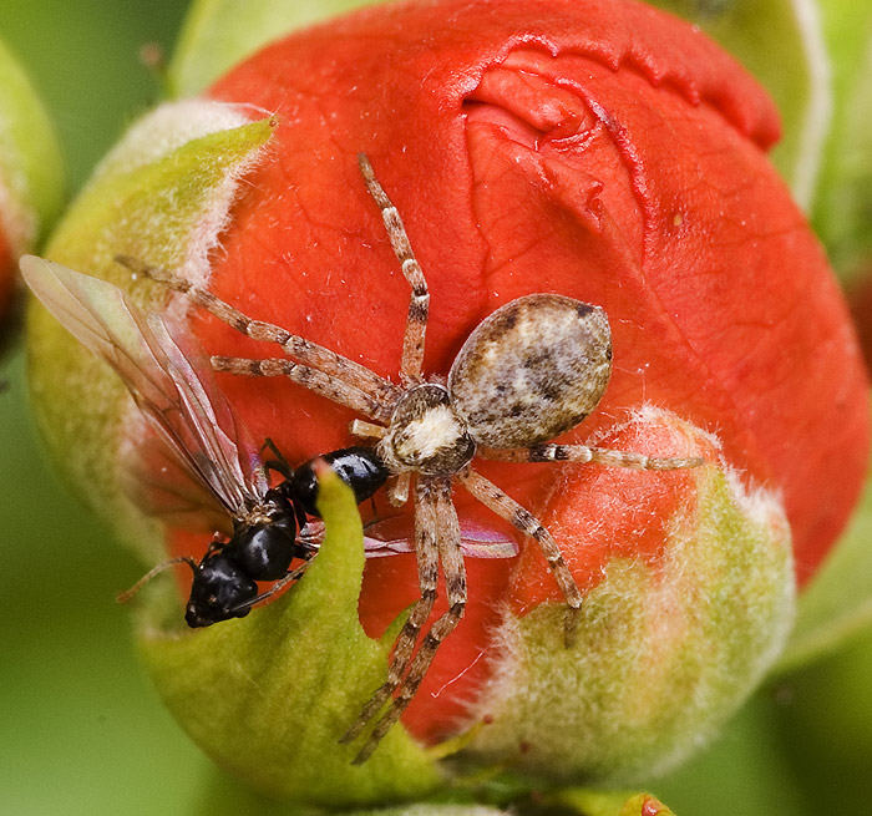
Quick check: width of the spider near (451, 429)? I need it in cm.
Probably around 1.0 cm.
Where along the depth axis is the spider near (451, 429), counting from the camera? I need it in cm.
It's 3.9 cm away.
